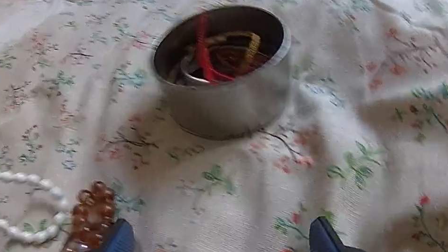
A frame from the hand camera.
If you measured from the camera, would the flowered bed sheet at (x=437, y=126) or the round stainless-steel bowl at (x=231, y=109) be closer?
The flowered bed sheet, I think.
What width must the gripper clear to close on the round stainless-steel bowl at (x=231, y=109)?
Approximately 8.4 cm.
